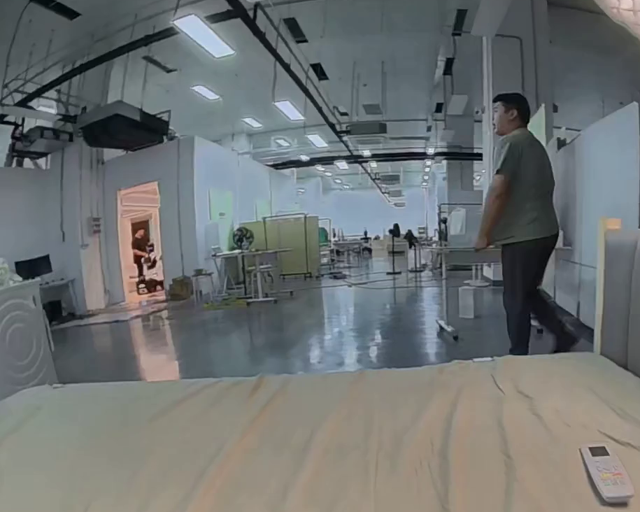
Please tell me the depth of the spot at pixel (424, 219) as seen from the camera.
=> 6.964 metres
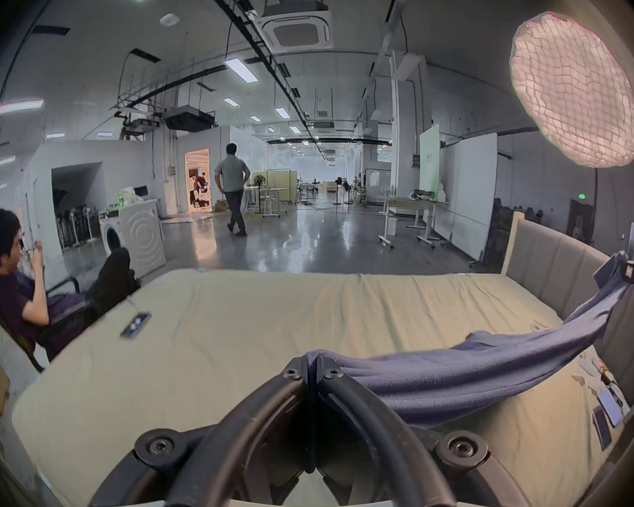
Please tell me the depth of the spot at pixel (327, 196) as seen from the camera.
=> 6.753 metres
